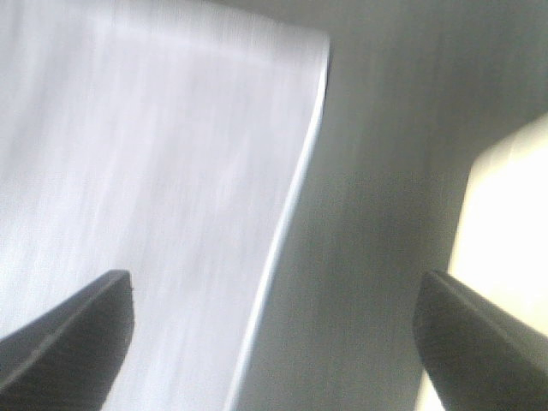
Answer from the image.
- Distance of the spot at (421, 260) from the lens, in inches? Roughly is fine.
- around 12 in
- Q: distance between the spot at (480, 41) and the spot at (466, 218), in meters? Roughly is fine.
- around 0.13 m
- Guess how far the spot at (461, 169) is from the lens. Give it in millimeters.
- around 302 mm
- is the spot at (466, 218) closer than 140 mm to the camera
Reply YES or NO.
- NO
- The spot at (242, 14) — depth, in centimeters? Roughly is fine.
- around 32 cm
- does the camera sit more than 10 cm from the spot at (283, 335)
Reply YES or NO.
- YES
